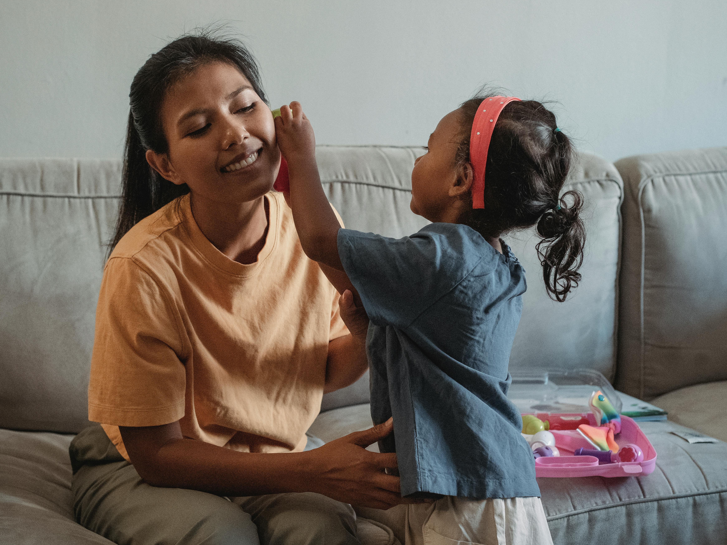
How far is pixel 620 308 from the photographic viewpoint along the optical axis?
1.86 metres

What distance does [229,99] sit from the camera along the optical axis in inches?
40.9

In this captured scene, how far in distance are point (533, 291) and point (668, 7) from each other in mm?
1149

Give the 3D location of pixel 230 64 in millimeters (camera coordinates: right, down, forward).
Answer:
(-204, -320, 1095)

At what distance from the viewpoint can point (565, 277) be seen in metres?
1.17

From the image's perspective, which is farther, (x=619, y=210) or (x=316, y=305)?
(x=619, y=210)

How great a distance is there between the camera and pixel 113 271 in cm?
105

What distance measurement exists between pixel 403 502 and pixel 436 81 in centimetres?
138

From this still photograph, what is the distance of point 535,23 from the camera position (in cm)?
211

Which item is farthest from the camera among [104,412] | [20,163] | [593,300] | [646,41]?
[646,41]

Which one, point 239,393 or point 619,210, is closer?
point 239,393

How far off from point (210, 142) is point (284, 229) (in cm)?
27

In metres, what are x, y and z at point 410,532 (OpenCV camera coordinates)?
(0.07, 0.39, 1.08)

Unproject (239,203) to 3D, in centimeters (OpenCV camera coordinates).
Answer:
(-19, -11, 112)

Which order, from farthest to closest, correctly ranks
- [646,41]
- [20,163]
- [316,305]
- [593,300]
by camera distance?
1. [646,41]
2. [593,300]
3. [20,163]
4. [316,305]

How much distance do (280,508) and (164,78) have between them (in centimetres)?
66

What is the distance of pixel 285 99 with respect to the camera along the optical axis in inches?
76.6

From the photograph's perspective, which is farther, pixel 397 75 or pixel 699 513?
pixel 397 75

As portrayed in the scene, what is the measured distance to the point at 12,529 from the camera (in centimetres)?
101

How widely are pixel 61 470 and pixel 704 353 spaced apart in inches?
60.4

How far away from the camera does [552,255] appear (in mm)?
1151

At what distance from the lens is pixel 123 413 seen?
1.01 m

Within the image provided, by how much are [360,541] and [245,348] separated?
35 cm
